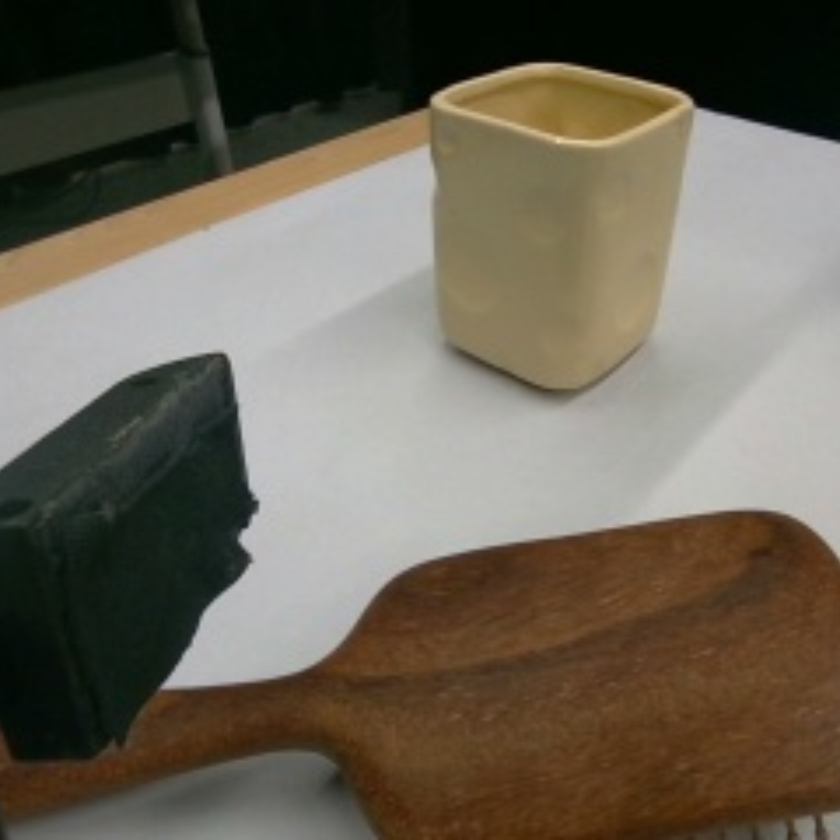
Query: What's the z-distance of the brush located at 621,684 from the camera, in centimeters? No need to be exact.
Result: 17
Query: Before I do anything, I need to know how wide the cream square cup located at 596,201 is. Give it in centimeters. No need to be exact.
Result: 10
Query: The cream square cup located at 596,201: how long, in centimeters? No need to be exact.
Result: 14
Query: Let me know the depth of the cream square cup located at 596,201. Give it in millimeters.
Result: 264
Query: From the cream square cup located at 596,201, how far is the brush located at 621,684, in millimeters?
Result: 164
